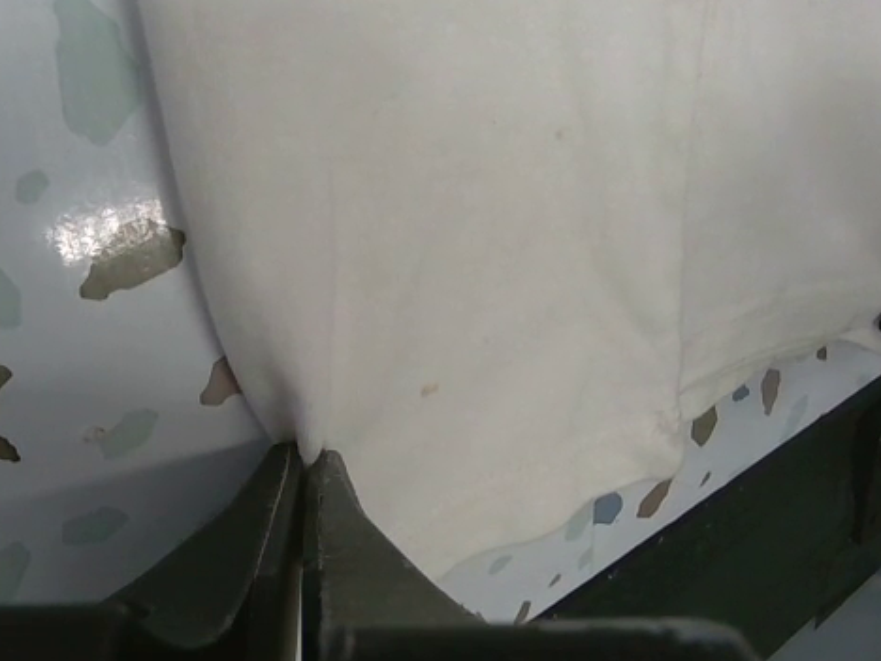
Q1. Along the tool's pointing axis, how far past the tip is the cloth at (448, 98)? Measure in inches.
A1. 2.0 in

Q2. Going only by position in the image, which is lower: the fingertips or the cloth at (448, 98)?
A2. the fingertips

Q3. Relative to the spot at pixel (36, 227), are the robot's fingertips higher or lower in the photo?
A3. lower

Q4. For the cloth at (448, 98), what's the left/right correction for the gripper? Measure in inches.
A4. right: 1.1 in

